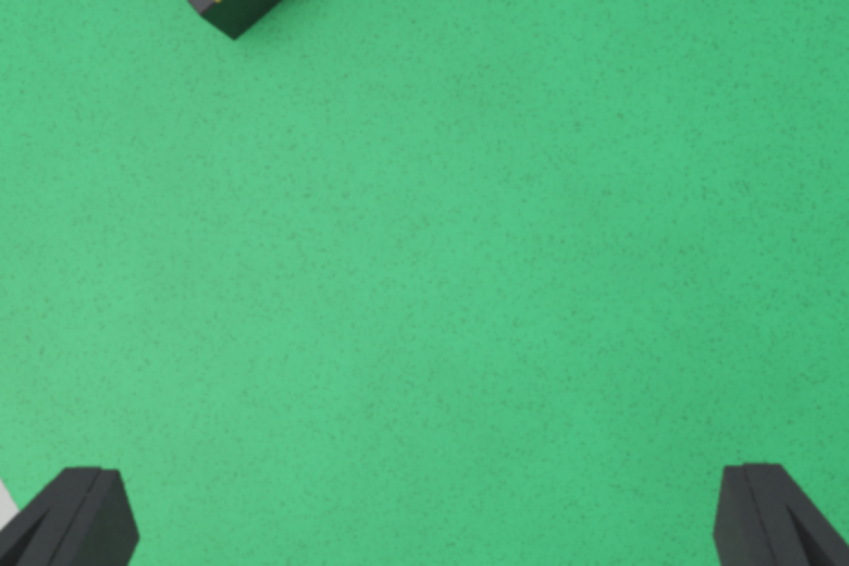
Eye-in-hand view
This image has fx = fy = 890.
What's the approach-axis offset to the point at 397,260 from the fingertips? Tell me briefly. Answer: Estimated 271 mm.
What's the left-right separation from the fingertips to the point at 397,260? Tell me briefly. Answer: My estimate is 35 mm to the left.
